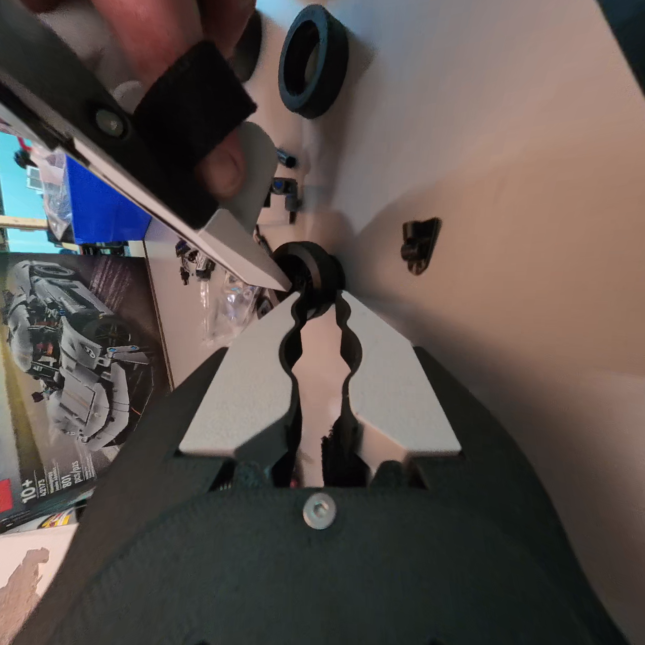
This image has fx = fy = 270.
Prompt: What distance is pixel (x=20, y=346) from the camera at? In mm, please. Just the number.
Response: 408

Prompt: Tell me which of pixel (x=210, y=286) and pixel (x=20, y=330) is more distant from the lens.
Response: pixel (x=20, y=330)

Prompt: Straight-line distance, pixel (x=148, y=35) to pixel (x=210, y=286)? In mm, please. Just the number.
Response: 244

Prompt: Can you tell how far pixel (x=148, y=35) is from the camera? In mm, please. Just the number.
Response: 75

